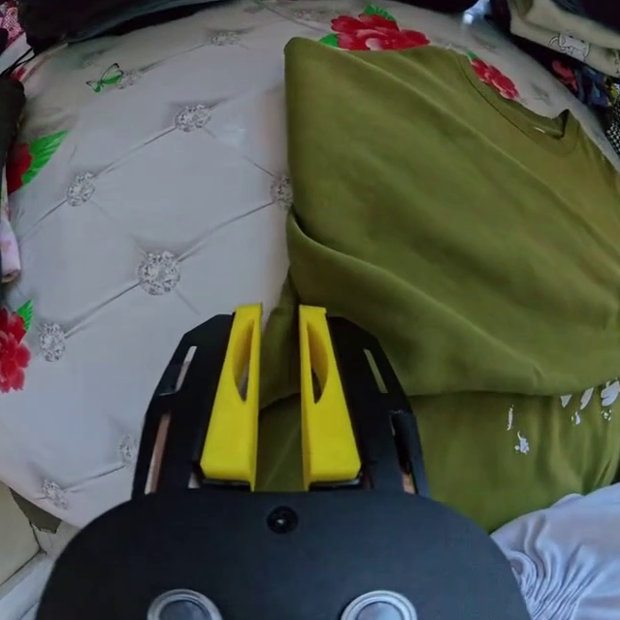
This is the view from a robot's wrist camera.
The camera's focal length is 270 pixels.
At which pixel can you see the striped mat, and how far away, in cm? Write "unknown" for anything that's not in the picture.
unknown

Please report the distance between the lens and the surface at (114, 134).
That's 21.3 centimeters.

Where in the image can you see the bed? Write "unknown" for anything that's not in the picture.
(140, 222)

